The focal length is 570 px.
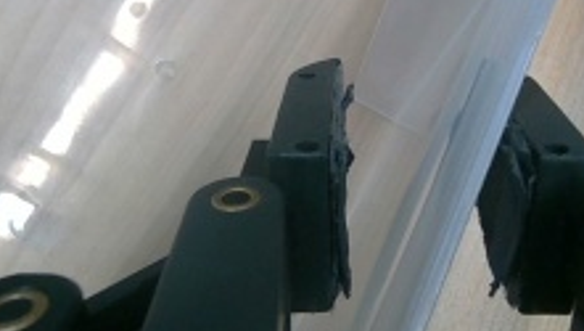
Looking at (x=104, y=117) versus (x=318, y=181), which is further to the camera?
(x=104, y=117)

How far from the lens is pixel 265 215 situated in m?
0.07

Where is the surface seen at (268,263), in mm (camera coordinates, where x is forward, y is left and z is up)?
(67, 2, -11)

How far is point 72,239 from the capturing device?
165 millimetres

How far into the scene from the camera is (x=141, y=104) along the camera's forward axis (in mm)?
175

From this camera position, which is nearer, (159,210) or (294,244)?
(294,244)

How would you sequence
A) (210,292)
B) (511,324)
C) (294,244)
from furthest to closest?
(511,324) > (294,244) > (210,292)

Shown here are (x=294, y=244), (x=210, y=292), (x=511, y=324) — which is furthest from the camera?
(x=511, y=324)

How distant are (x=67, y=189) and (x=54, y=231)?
1.2 cm

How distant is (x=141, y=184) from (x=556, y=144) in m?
0.12

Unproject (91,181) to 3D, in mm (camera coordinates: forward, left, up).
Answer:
(169, 55, -4)

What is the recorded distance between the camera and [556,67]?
0.18m

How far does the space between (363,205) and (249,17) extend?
0.07 meters

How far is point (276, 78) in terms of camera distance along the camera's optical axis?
178 millimetres

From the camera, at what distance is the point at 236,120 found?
0.17 m

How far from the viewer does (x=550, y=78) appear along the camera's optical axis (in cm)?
18.4

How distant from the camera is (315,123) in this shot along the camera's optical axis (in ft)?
0.30

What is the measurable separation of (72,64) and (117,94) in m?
0.02

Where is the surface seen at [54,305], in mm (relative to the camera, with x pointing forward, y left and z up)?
(65, 25, -15)

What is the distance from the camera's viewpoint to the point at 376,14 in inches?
7.32

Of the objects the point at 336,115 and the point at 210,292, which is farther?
the point at 336,115

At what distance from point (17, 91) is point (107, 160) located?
3.4 cm

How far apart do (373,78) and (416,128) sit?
0.02 m
